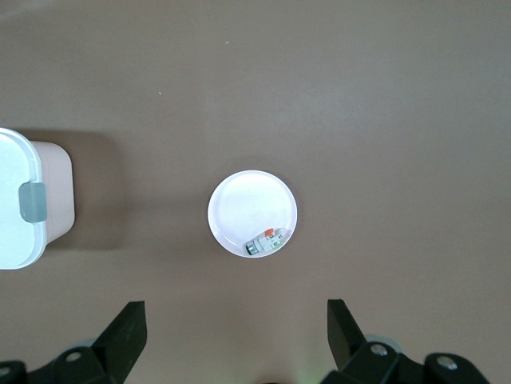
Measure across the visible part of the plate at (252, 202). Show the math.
Real size ≈ 18.5 cm
Edges: (207, 214), (296, 214)
Apparent size = 296 - 207 = 89 px
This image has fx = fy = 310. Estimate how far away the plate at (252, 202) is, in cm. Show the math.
Distance = focal length × real size / apparent size = 310 × 18.5 / 89 = 64.4 cm
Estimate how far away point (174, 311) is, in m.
0.695
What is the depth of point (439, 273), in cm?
67.1
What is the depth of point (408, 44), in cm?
60.1
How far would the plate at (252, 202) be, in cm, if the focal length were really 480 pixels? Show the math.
Distance = focal length × real size / apparent size = 480 × 18.5 / 89 = 99.8 cm
